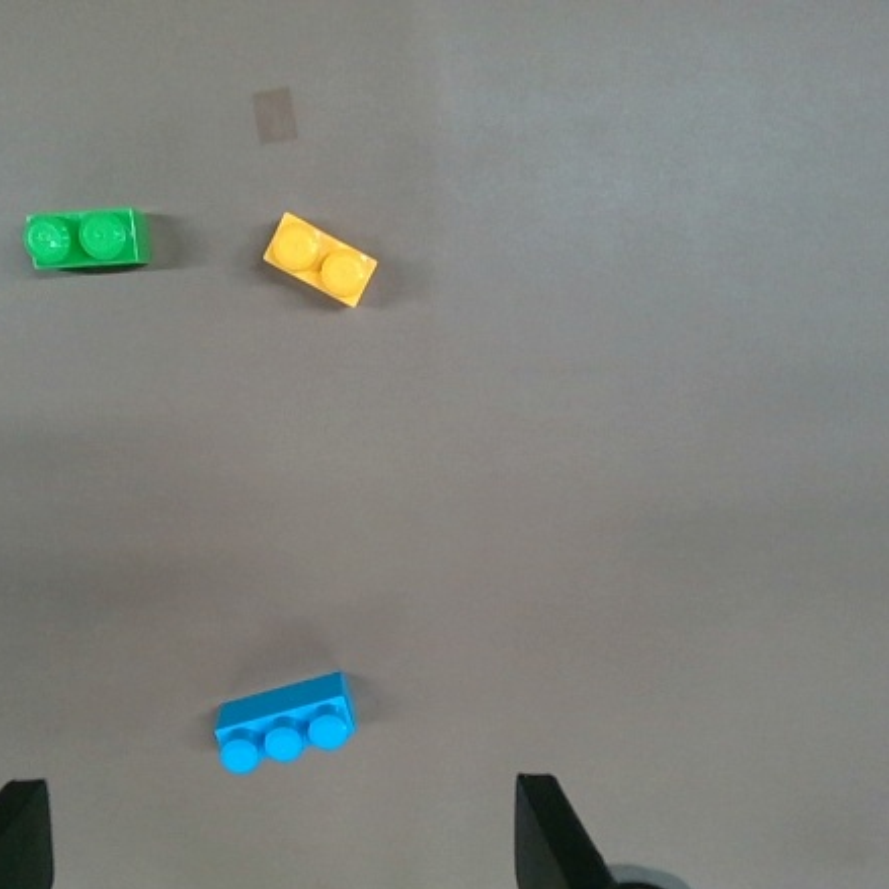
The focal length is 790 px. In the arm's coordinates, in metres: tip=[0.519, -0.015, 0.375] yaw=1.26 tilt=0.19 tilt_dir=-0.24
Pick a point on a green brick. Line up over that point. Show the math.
Green brick: pixel (94, 237)
Spot straight below the gripper: (313, 432)
Error right in the image ≈ -0.122 m
Error up in the image ≈ 0.127 m
Image right, in the arm's axes = (cos(yaw), sin(yaw)) = (cos(1.26), sin(1.26)) = (0.306, 0.952)
Image up, in the arm's axes = (-sin(yaw), cos(yaw)) = (-0.952, 0.306)
Move = error right × image right + error up × image up = -0.122 × (0.306, 0.952) + 0.127 × (-0.952, 0.306) = (-0.158, -0.077) m
Target = tip + move = (0.519, -0.015) + (-0.158, -0.077) = (0.361, -0.092) m
Distance to move = √((-0.158)² + (-0.077)²) = 0.176 m
Lined up already (within 0.02 m)? 0.176 ≥ 0.02, so no
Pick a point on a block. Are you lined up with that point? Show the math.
Block: pixel (310, 254)
Spot straight below the gripper: (313, 432)
Error right in the image ≈ 0.002 m
Error up in the image ≈ 0.115 m
Image right, in the arm's axes = (cos(yaw), sin(yaw)) = (cos(1.26), sin(1.26)) = (0.306, 0.952)
Image up, in the arm's axes = (-sin(yaw), cos(yaw)) = (-0.952, 0.306)
Move = error right × image right + error up × image up = 0.002 × (0.306, 0.952) + 0.115 × (-0.952, 0.306) = (-0.109, 0.037) m
Target = tip + move = (0.519, -0.015) + (-0.109, 0.037) = (0.410, 0.022) m
Distance to move = √((-0.109)² + 0.037²) = 0.115 m
Lined up (within 0.02 m)? 0.115 ≥ 0.02, so no
